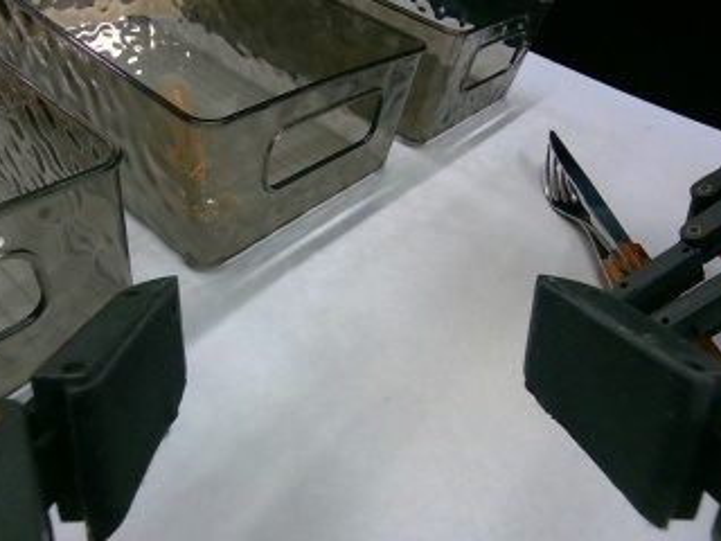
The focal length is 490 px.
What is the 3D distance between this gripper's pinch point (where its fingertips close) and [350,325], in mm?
105

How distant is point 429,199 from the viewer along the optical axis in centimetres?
29.9

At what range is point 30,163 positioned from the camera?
0.622ft

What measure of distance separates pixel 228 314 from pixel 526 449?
0.131m

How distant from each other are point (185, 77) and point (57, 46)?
0.143 metres

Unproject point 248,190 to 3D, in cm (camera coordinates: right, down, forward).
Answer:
(-4.7, -3.4, 20.4)

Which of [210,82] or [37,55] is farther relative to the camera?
[210,82]

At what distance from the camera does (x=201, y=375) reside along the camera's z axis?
183 mm

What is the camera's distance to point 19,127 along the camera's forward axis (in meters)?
0.180

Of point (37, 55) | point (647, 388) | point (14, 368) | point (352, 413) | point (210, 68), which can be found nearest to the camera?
point (647, 388)

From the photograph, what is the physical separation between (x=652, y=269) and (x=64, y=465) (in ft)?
0.746

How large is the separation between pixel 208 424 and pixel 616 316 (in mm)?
138

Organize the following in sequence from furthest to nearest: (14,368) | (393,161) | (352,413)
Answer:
(393,161), (352,413), (14,368)

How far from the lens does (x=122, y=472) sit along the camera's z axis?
0.225ft

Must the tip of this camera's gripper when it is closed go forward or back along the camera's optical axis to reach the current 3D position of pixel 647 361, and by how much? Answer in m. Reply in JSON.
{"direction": "back", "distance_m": 0.039}

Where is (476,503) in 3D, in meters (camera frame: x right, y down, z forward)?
(0.040, 0.082, 0.175)

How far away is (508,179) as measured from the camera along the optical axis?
335mm

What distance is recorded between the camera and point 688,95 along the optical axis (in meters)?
0.637

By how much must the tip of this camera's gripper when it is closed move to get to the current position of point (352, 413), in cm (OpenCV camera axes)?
(-0.3, 4.7, 7.3)

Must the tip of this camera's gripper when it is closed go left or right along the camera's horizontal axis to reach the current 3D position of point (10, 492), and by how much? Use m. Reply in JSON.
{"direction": "left", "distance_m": 0.035}

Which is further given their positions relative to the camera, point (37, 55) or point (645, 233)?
point (645, 233)

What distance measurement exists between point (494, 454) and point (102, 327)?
160 millimetres

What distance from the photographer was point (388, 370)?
20.5cm

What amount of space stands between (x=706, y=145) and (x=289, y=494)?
1.533 ft

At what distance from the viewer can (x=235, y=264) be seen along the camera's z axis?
0.740ft

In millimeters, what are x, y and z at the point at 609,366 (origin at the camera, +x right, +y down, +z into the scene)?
(40, 15, 82)

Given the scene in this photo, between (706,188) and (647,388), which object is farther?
(706,188)
